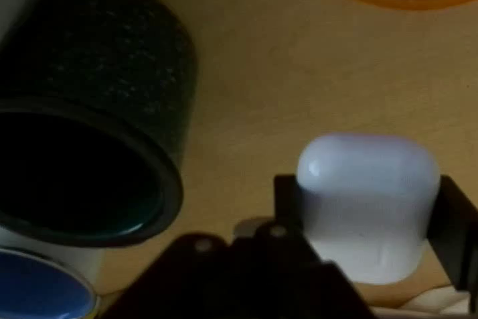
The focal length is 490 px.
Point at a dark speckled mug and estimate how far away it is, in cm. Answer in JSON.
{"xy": [54, 155], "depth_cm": 26.4}
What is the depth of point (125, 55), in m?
0.20
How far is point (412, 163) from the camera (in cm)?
13.9
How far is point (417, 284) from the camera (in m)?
0.45
